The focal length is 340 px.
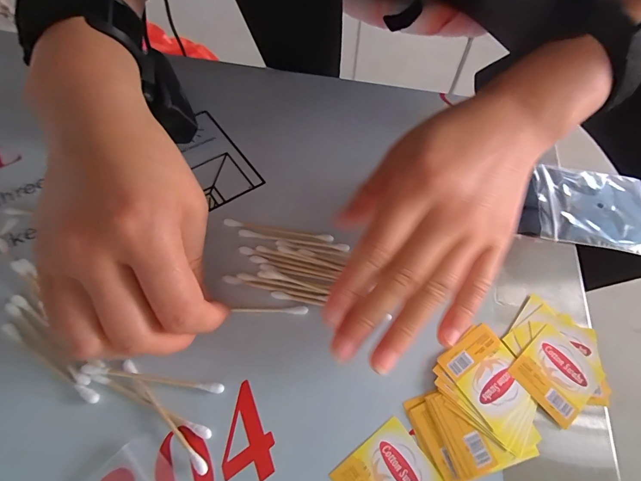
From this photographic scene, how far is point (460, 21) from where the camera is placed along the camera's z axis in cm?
40.2

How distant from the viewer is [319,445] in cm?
17.2

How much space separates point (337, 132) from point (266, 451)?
25.3 cm

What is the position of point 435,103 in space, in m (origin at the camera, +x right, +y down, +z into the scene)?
(0.101, -0.120, 0.296)

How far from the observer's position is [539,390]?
0.18m

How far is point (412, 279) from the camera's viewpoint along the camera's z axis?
16.5 centimetres

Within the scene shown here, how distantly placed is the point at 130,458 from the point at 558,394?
222 millimetres

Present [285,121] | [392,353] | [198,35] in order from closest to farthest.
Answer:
[392,353] < [285,121] < [198,35]

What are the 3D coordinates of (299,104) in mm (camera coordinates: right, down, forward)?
(-18, -121, 308)

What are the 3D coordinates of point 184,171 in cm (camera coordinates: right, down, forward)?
(-7.0, -3.6, 18.2)

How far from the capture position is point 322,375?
188 millimetres

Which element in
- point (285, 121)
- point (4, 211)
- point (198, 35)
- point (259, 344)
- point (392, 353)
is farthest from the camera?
point (198, 35)

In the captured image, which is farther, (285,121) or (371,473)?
(285,121)

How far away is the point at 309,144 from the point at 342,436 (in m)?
0.23

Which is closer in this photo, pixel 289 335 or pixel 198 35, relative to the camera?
pixel 289 335

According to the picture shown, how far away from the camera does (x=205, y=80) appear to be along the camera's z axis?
27.8 cm

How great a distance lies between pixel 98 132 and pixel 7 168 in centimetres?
14.2

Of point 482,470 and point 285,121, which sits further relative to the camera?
point 285,121

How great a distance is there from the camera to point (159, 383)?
7.10 inches

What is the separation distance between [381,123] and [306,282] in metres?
0.18

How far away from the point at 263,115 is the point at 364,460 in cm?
26.5

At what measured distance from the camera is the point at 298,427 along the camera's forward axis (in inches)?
6.94

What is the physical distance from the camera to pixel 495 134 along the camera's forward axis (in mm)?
178
